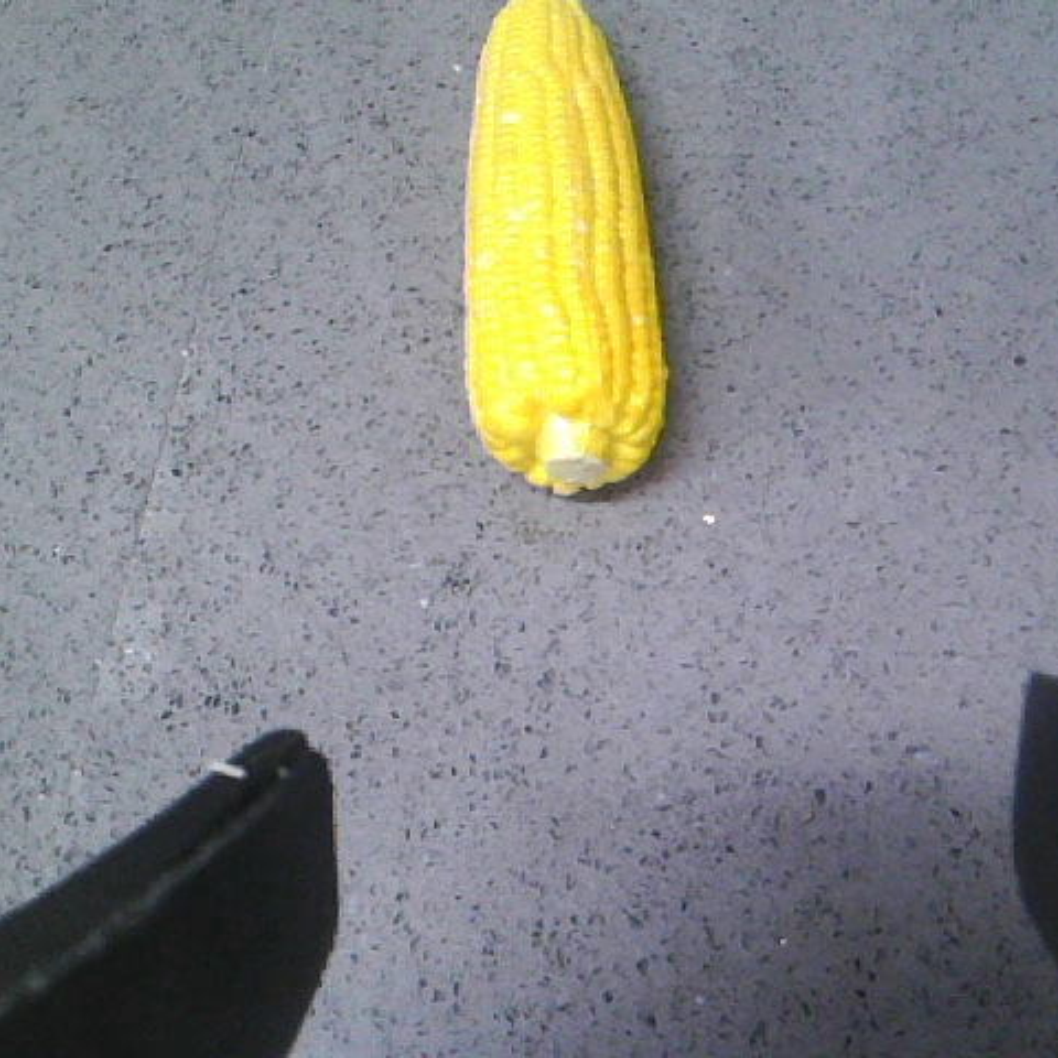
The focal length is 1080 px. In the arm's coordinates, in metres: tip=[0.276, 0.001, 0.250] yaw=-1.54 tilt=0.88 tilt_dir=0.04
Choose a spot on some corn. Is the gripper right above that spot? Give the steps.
Corn: pixel (563, 245)
Where the gripper would land: (698, 969)
Gap right in the picture ≈ -0.028 m
Gap up in the picture ≈ 0.160 m
Picture right, in the arm's axes = (cos(yaw), sin(yaw)) = (cos(-1.54), sin(-1.54)) = (0.031, -1.000)
Picture up, in the arm's axes = (-sin(yaw), cos(yaw)) = (1.000, 0.031)
Move = gap right * picture right + gap up * picture up = -0.028 * (0.031, -1.000) + 0.160 * (1.000, 0.031) = (0.159, 0.033) m
Goal = tip + move = (0.276, 0.001) + (0.159, 0.033) = (0.435, 0.034) m
Length of the move = sqrt(0.159^2 + 0.033^2) = 0.162 m
Lined up (within 0.02 m)? 0.162 >= 0.02, so no
